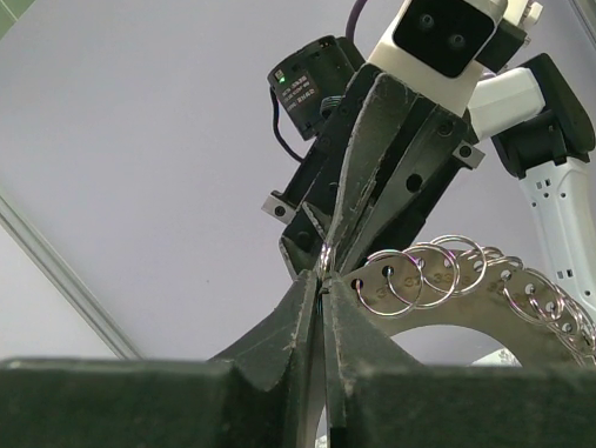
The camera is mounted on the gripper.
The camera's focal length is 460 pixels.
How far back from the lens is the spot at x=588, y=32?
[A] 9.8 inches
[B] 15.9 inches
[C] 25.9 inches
[C] 25.9 inches
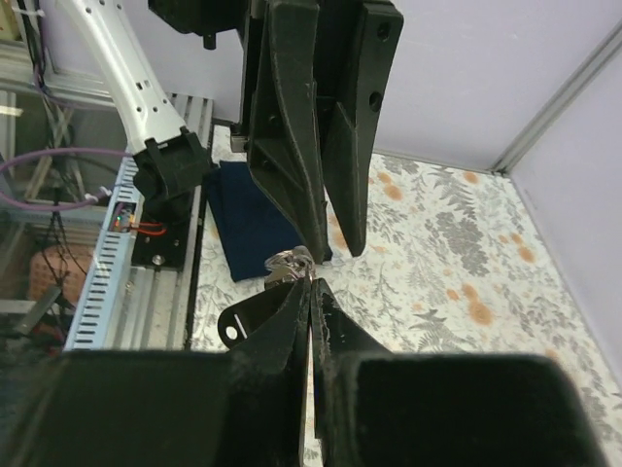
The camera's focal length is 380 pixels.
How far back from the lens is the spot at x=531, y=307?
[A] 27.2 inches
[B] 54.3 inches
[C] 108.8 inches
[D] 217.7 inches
[A] 27.2 inches
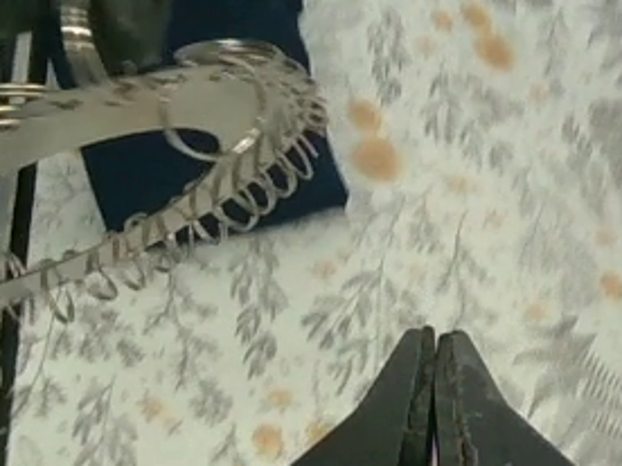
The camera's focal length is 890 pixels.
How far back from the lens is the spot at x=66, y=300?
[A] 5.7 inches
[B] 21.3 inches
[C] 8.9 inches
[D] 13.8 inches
[B] 21.3 inches
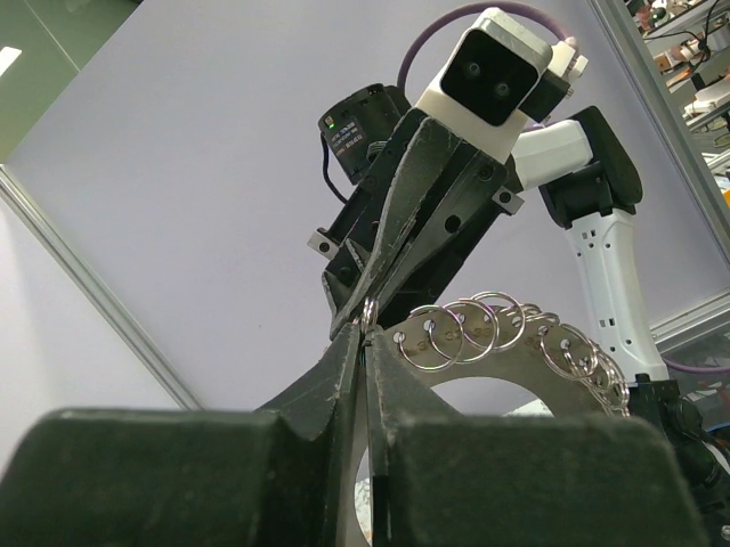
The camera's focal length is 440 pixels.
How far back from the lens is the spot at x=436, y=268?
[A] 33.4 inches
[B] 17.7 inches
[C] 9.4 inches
[C] 9.4 inches
